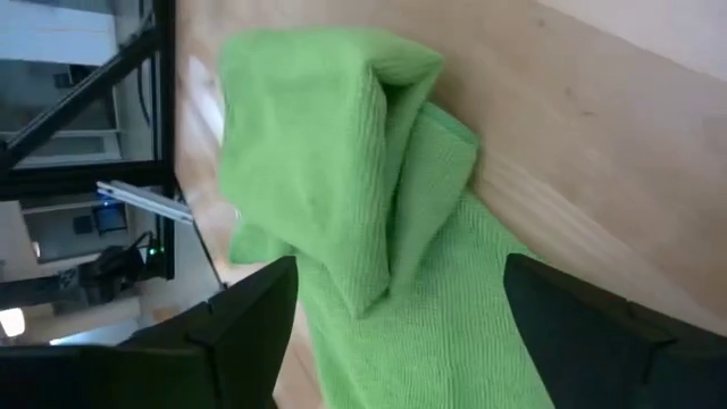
The depth of the spot at (682, 41) is four inches.
The depth of the spot at (139, 247) is twenty-nine inches.
The depth of the spot at (376, 141) is six inches.
The depth of the spot at (1, 198) is nineteen inches.
The depth of the spot at (343, 260) is six inches.
